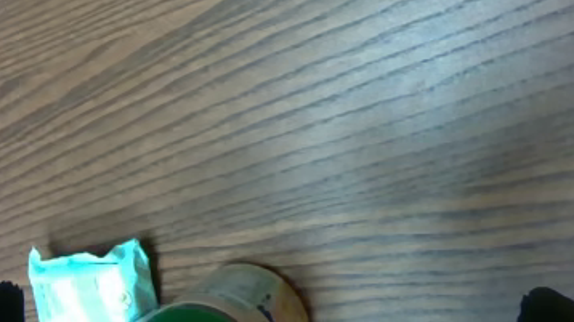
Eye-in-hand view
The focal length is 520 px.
Work out how far left or right the pale green wipes pack at pixel <92, 290> is from the claw. Use centimeters. A rough figure will do. Don't use digits. -> Nine centimetres to the left.
What's the range from the camera to the pale green wipes pack at pixel <92, 290>? Use centimeters. A rough figure will do. Don't use digits. -> Twenty-seven centimetres.
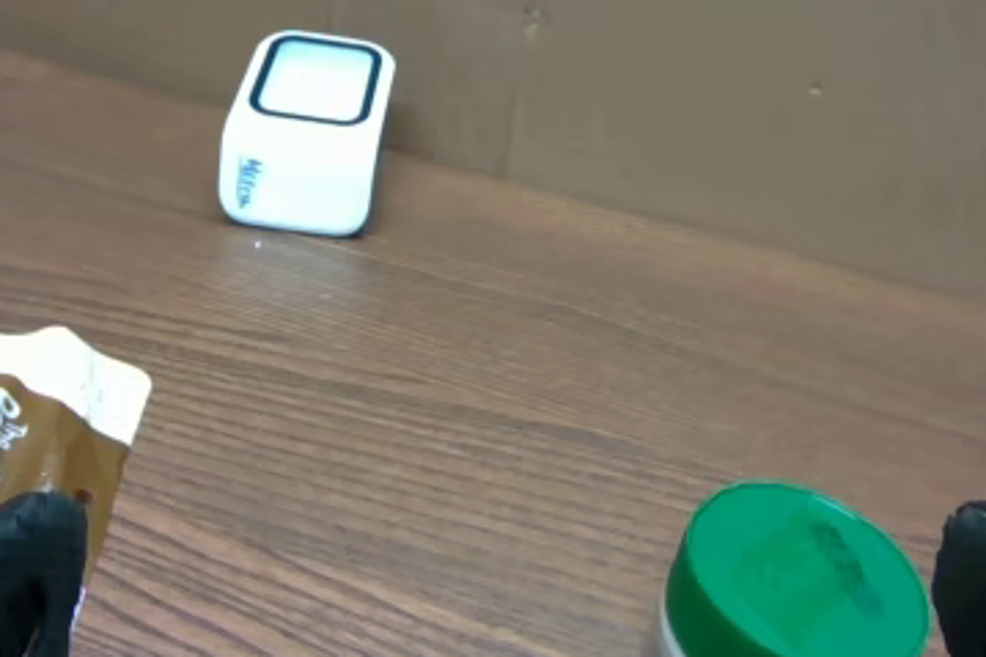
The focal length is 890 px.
Work out how far left or right the jar at pixel <792, 617> is from the claw. Use centimeters. A rough figure will do. Don't use digits. -> Seven centimetres to the right.
What's the range from the camera to the jar at pixel <792, 617>? Use centimeters. A rough figure will do. Don't use digits. -> Twenty-two centimetres.
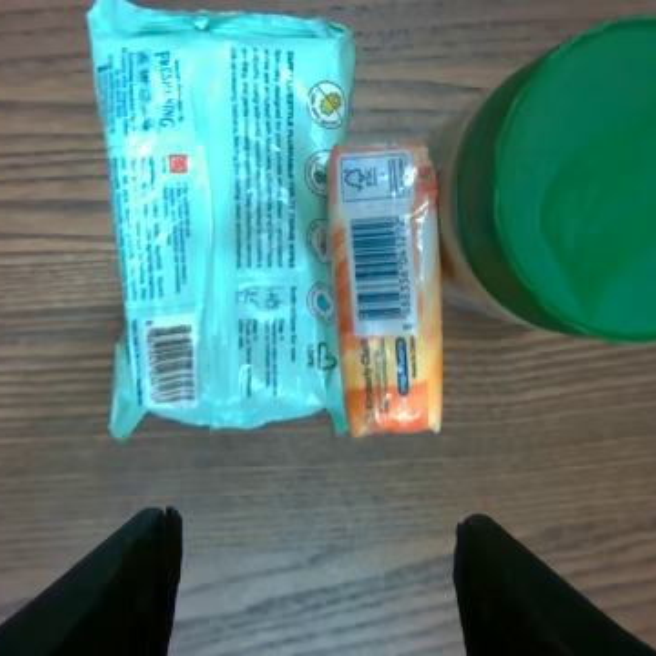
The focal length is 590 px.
Work out how far left or right the snack pouch at pixel <223, 84> is from the claw. Use centimeters. A rough figure will do. Don't use digits. -> Three centimetres to the left.
What's the range from the camera to the orange packet at pixel <385, 230>? Use centimeters. A rough figure will do. Don't use digits. -> Fourteen centimetres.
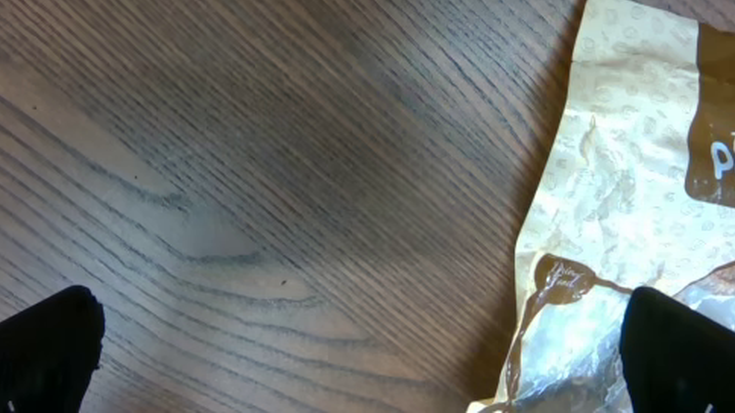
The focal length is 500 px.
Work out how far left or right the tan snack bag at pixel <684, 207> is from the claw. Use centimeters. A rough figure will do. Don't use digits. -> Thirteen centimetres to the right.
What's the range from the camera to the tan snack bag at pixel <684, 207>? Use centimeters. A rough figure will do. Don't use digits. -> Twenty centimetres.
